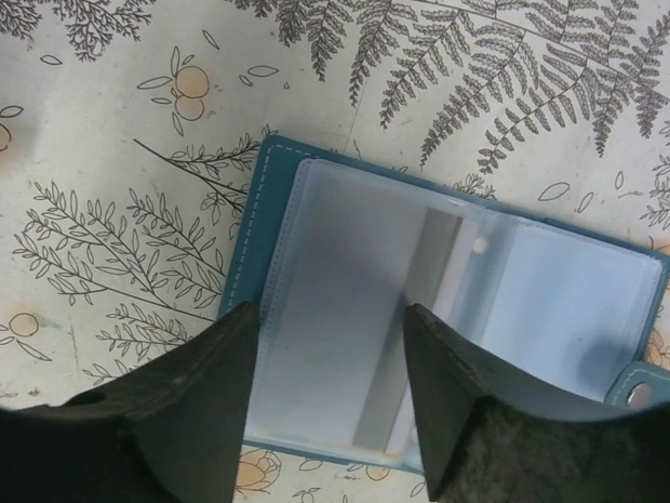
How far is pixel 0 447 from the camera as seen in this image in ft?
0.13

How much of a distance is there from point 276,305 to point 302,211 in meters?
0.03

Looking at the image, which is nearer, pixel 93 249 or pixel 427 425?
pixel 427 425

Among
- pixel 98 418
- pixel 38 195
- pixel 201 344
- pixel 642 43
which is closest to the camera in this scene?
pixel 98 418

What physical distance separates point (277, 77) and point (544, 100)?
9.2cm

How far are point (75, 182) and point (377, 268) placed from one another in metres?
0.10

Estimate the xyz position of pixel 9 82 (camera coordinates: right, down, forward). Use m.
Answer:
(-0.096, -0.050, 0.137)

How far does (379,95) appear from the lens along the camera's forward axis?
15.3cm

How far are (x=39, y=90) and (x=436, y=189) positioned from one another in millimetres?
128

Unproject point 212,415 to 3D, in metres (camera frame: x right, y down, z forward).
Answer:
(-0.026, 0.034, 0.096)

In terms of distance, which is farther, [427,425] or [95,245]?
[95,245]

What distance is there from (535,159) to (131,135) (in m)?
0.14

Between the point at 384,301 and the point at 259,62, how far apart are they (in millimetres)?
88

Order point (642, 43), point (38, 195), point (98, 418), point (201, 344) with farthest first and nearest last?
point (642, 43) → point (38, 195) → point (201, 344) → point (98, 418)

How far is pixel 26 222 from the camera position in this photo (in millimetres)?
143

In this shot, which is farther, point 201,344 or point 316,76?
point 316,76

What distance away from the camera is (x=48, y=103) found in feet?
0.46

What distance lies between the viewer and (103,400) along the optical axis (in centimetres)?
7.2

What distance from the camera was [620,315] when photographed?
0.581ft

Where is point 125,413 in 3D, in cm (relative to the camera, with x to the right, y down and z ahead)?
(-2.8, 2.2, 6.3)

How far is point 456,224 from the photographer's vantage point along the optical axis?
162 mm

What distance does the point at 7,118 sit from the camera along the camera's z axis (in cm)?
13.8

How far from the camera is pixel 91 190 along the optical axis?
0.14 m
